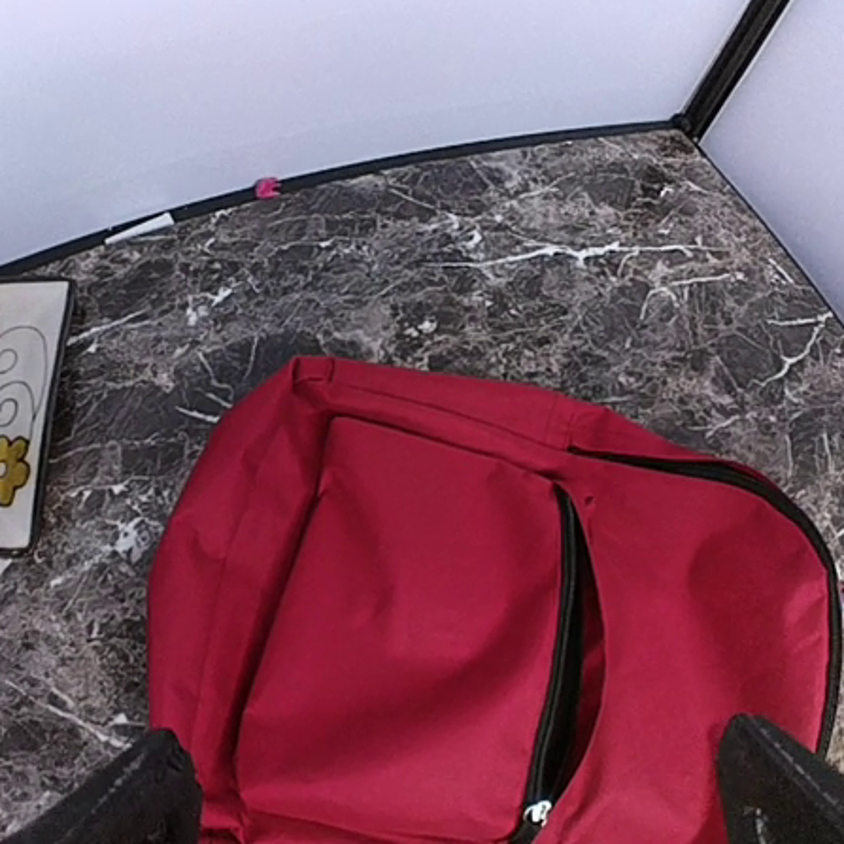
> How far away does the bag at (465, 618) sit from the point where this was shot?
33.3 centimeters
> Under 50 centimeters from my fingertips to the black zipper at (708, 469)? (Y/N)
Y
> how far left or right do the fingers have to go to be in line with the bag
Right 0.7 centimeters
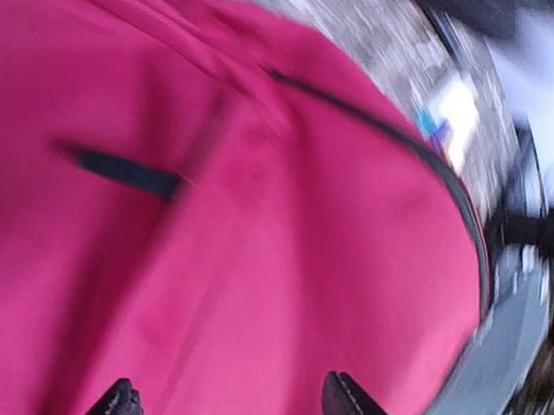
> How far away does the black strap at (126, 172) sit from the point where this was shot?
16.0 centimeters
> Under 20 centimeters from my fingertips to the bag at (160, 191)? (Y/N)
Y
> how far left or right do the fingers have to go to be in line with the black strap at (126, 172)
Left 4.7 centimeters
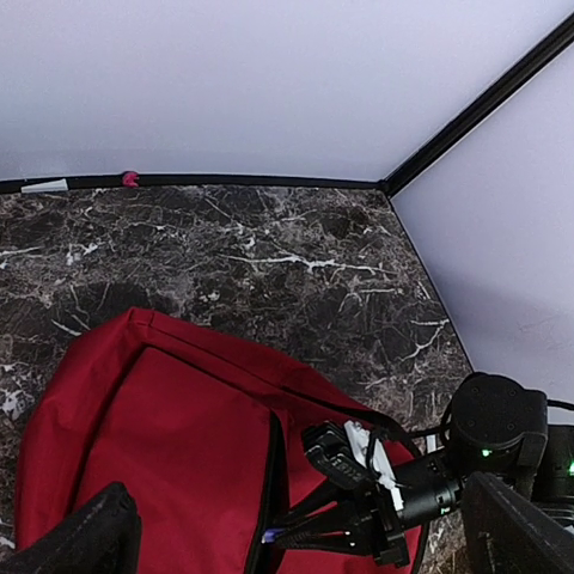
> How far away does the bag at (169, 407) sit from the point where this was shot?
35.2 centimeters
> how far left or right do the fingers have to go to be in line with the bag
Left 11.7 centimeters
